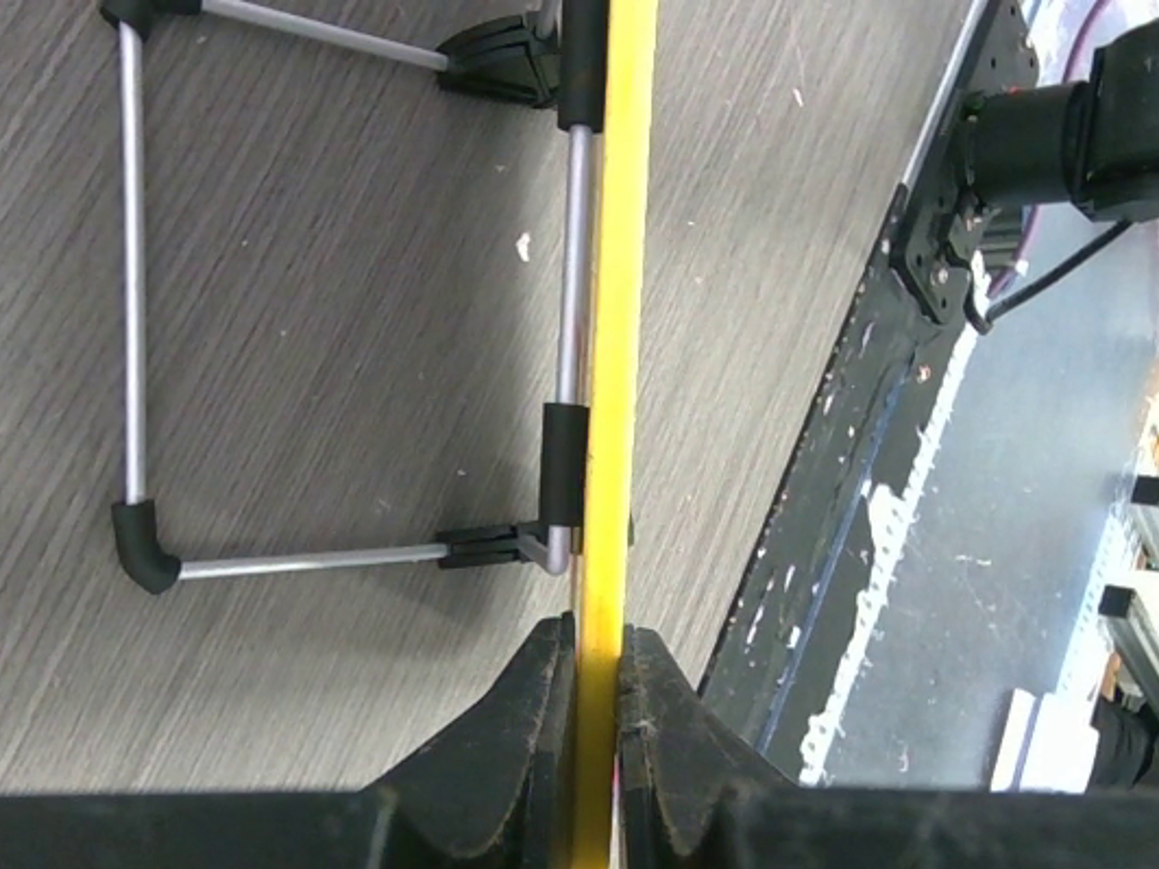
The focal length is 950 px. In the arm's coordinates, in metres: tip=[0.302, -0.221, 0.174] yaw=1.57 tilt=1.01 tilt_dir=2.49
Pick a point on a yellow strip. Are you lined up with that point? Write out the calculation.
Yellow strip: pixel (615, 157)
Where the gripper would land if it went straight down: (194, 536)
Error right in the picture ≈ -0.013 m (measured in the arm's xy plane; from this camera angle, the point appears right of the landing spot)
Error up in the picture ≈ 0.068 m
Picture right, in the arm's axes = (cos(yaw), sin(yaw)) = (cos(1.57), sin(1.57)) = (0.001, 1.000)
Picture up, in the arm's axes = (-sin(yaw), cos(yaw)) = (-1.000, 0.001)
Move = error right · picture right + error up · picture up = -0.013 · (0.001, 1.000) + 0.068 · (-1.000, 0.001) = (-0.068, -0.013) m
New position = tip + move = (0.302, -0.221) + (-0.068, -0.013) = (0.234, -0.234) m
Length of the move = √((-0.068)² + (-0.013)²) = 0.069 m
Lined up (within 0.02 m)? 0.069 ≥ 0.02, so no
